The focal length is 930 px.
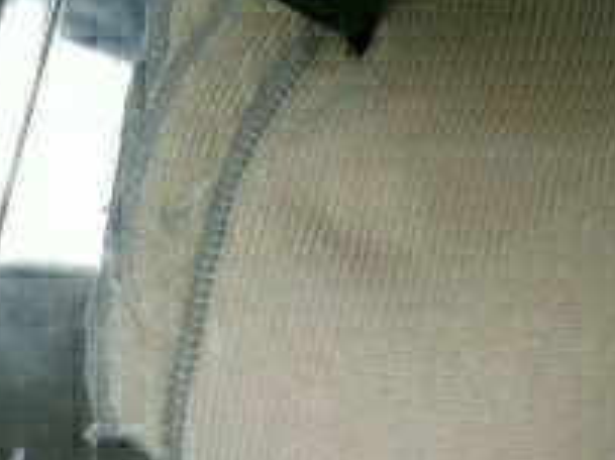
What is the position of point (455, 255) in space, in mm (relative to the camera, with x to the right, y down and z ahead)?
(28, 5, 173)

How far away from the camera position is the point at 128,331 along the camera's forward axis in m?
0.197

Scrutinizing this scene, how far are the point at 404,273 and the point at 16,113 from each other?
0.087m

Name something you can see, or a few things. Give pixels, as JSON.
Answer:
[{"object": "towel", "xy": [440, 301]}]

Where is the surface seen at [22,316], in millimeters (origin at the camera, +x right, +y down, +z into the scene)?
(-59, 18, 205)

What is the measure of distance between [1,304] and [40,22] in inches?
2.31

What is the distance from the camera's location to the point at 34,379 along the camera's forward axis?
20.7cm

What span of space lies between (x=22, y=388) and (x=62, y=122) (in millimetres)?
57

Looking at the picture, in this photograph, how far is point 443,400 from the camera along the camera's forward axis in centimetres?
18.0

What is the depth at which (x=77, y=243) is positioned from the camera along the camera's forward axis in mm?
204

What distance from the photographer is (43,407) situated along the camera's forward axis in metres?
0.208

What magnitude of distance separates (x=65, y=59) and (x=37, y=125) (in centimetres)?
1.5

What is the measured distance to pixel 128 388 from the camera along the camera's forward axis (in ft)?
0.659

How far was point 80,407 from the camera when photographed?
0.687ft

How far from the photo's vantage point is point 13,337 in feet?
0.674
